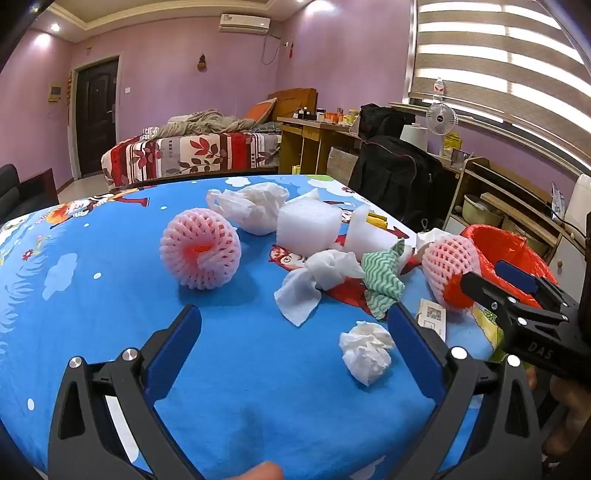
Question: Camera-to-spot at (227, 415) range in centimetres? Format: JSON
Answer: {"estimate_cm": 11.6}

Question: Depth estimate for the spot at (304, 387), please. Report lengths in centimetres. Format: JSON
Answer: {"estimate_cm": 14.3}

Question: What's the distance to the spot at (126, 273) from the camera position in centimetres? Format: JSON
Answer: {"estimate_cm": 21.7}

Question: Is the spot at (206, 251) further away from the camera than the spot at (237, 111)? Format: JSON
Answer: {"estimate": false}

Question: Between the spot at (133, 228) and the spot at (385, 261), what's closest to the camera? Format: JSON
Answer: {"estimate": "spot at (385, 261)"}

Question: Measure how far the spot at (133, 228) and the spot at (237, 111) are from each other. Report lengths in centimetres. Format: JSON
Answer: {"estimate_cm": 355.6}

